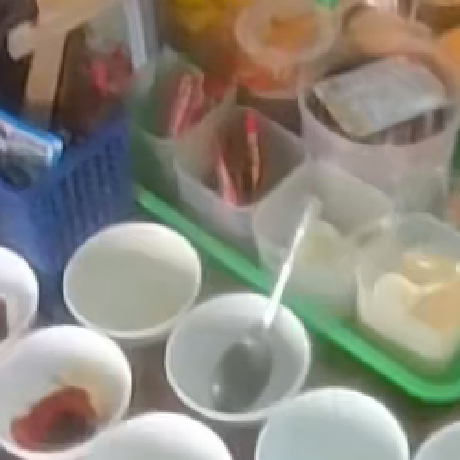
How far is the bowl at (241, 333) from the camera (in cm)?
71.0
